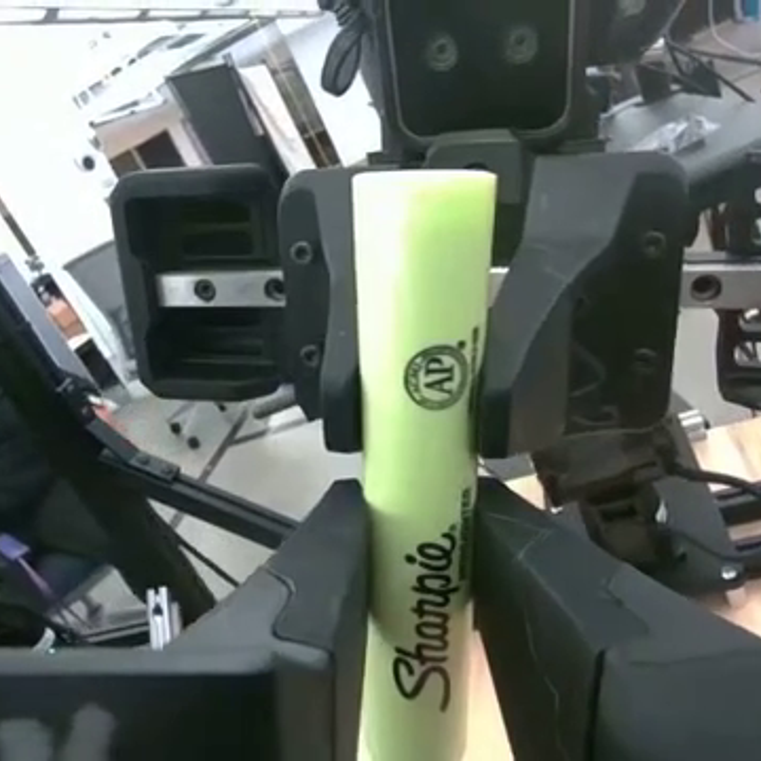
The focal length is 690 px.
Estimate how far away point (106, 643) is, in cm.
70.5
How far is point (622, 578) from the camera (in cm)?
7.1
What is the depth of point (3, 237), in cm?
376.6
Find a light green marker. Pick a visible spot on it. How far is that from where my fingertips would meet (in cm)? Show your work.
Where the fingertips would meet: at (417, 499), depth ≈ 10.9 cm
Light green marker: at (421, 210), depth ≈ 8.1 cm
Ahead = object depth - fingertip depth = 8.1 - 10.9 = -2.8 cm
Right of the fingertips ≈ -0.2 cm
Down from the fingertips ≈ -3.9 cm
Straight-line distance = sqrt(ahead^2 + right^2 + down^2) = sqrt((-2.8)^2 + (-0.2)^2 + (-3.9)^2) = 4.8 cm
